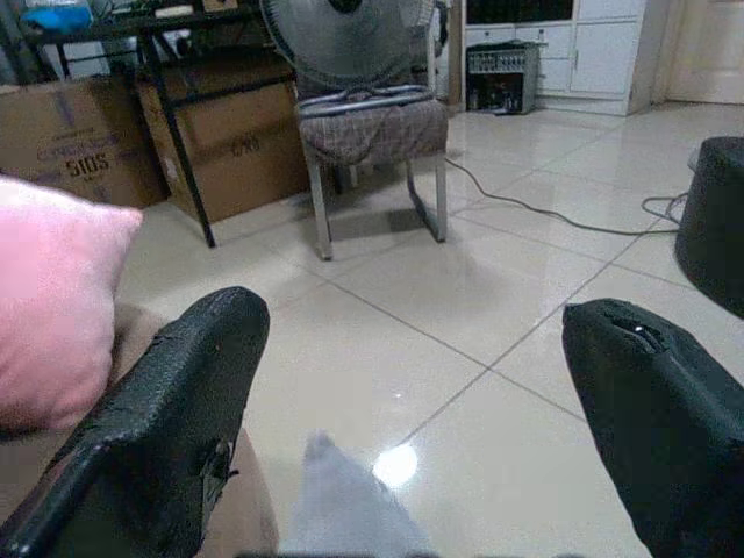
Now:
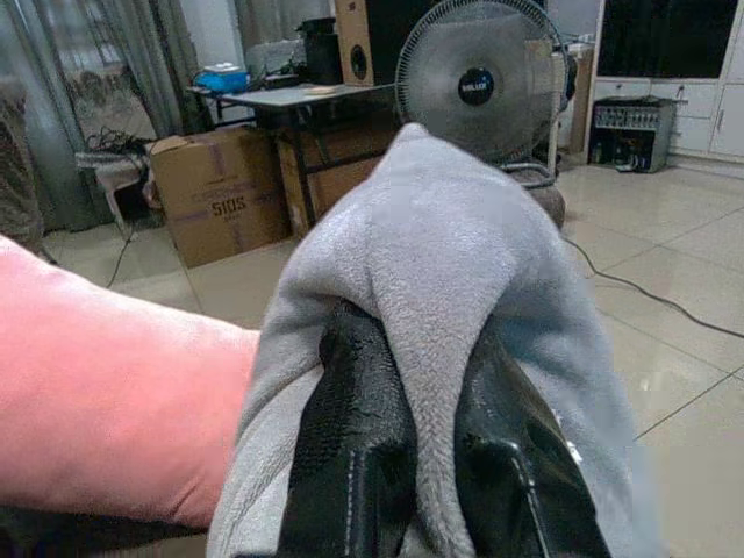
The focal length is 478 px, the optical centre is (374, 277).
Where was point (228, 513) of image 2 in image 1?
moved
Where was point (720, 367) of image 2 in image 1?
[600, 259]
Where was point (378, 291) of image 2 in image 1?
moved
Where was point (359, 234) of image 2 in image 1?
moved
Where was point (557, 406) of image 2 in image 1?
out of view
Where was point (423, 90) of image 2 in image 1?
[292, 2]
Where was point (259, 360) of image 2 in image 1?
moved
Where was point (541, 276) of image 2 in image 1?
moved
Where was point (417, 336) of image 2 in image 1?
out of view
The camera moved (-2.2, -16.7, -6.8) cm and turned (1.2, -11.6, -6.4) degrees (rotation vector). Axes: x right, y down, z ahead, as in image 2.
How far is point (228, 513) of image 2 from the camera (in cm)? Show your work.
Same point in image 1: it moved, so can't triangulate
Depth: about 9.4 cm
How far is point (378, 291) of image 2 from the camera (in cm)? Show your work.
Same point in image 1: it moved, so can't triangulate
Depth: about 7.1 cm
